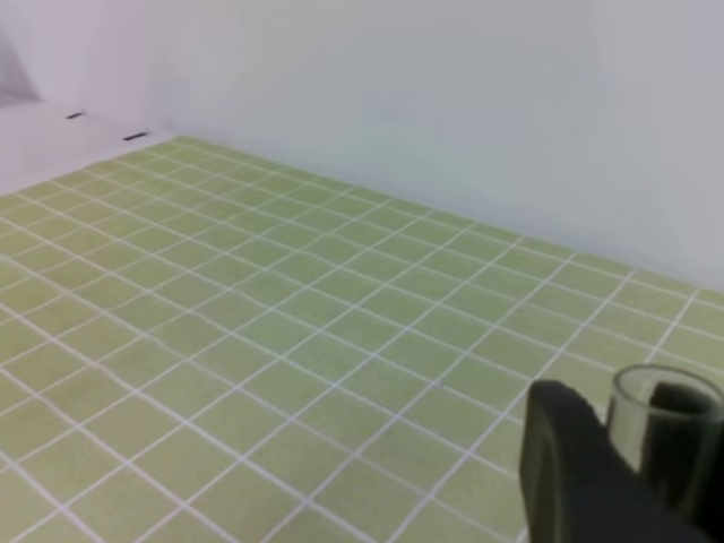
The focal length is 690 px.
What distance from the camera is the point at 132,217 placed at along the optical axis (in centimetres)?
64.1

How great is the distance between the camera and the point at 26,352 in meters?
0.46

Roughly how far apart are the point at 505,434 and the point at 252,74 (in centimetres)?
50.5

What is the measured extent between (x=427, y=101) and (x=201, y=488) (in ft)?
1.32

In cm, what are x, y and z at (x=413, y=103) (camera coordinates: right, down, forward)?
(5.7, -17.0, 62.6)

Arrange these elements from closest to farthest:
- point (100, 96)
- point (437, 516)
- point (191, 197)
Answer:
point (437, 516) → point (191, 197) → point (100, 96)

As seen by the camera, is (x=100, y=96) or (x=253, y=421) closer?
(x=253, y=421)

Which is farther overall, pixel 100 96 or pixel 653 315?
pixel 100 96

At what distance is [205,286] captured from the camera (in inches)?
20.95

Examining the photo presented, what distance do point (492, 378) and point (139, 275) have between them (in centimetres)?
28.9

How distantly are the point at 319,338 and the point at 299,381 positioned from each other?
4.9 centimetres

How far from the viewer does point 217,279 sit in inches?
21.30

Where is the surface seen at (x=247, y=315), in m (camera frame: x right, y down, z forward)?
(-0.075, 0.018, 0.498)

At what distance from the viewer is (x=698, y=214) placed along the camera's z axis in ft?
1.69

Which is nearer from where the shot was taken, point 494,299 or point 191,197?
point 494,299

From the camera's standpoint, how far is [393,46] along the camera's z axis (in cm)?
61.4

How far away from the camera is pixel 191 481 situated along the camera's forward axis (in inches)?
14.18

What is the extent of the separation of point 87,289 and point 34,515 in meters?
0.22

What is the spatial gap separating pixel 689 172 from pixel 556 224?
116mm

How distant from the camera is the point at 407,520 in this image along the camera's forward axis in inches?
13.27

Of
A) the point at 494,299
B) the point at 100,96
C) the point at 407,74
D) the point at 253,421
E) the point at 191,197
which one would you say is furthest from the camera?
the point at 100,96

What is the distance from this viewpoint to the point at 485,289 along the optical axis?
20.82 inches

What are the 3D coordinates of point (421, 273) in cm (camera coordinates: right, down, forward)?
(5.7, -1.4, 55.0)
